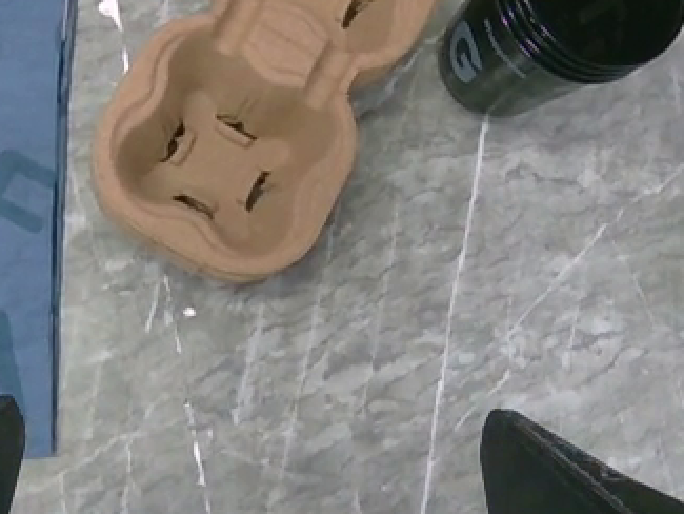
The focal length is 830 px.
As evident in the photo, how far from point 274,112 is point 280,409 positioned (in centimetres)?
14.7

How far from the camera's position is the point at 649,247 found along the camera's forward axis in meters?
0.499

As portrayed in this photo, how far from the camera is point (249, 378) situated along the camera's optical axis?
41.4cm

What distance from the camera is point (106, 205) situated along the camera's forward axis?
344 millimetres

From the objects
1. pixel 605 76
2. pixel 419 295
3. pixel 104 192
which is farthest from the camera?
pixel 419 295

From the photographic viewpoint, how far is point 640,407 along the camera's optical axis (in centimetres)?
48.0

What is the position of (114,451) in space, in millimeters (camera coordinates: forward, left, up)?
(387, 110, -94)

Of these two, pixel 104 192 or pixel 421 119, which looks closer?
pixel 104 192

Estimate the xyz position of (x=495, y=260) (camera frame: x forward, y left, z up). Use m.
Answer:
(0.467, -0.085, -0.002)

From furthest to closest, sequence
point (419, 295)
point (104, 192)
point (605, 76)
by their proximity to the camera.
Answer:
point (419, 295), point (605, 76), point (104, 192)

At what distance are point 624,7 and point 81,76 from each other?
10.51 inches

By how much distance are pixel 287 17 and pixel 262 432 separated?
0.199 m

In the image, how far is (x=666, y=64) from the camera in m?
0.524

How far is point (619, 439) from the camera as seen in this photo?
47.2cm

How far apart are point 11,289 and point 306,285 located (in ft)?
0.482

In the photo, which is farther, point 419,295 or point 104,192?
point 419,295

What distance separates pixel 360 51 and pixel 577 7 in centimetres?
11.6

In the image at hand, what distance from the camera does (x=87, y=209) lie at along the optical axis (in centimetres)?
40.3

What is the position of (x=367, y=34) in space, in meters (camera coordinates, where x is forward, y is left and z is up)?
(0.411, -0.011, 0.107)

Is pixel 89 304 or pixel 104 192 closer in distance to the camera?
pixel 104 192

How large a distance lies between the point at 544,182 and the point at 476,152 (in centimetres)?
4.4

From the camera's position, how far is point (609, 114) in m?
0.505

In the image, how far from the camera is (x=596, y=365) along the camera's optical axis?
0.475 m
